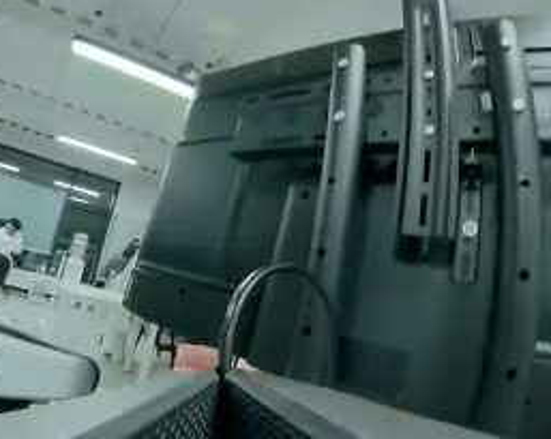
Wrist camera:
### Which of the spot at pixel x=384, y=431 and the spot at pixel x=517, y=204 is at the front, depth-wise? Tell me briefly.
The closer one is the spot at pixel x=384, y=431.

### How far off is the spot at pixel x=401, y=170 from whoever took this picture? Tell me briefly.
The spot at pixel x=401, y=170 sits about 41.3cm away.

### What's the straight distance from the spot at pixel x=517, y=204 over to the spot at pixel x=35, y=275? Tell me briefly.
It comes to 608.0cm.

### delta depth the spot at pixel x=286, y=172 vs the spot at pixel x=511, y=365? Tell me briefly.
The spot at pixel x=286, y=172 is farther by 32.9cm.

